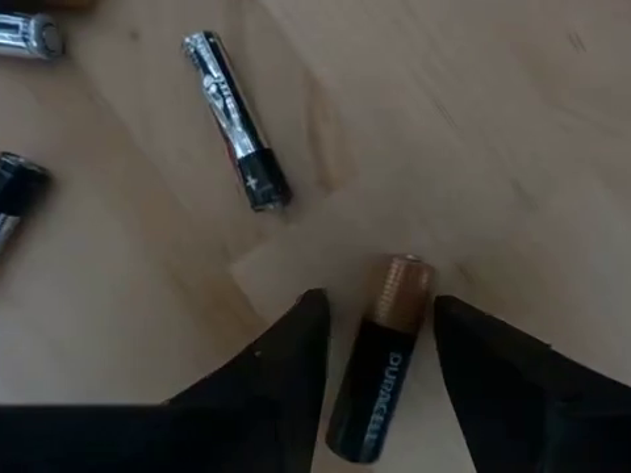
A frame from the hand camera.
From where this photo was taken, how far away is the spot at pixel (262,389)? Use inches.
Around 2.4 in.

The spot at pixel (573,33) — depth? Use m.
About 0.096 m.

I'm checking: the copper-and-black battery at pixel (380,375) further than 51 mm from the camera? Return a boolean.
True

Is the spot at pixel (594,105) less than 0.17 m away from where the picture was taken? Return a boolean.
True

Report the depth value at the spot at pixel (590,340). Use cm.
The camera is 9.9 cm from the spot at pixel (590,340).

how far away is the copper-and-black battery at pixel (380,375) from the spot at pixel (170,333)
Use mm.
Just about 50 mm.

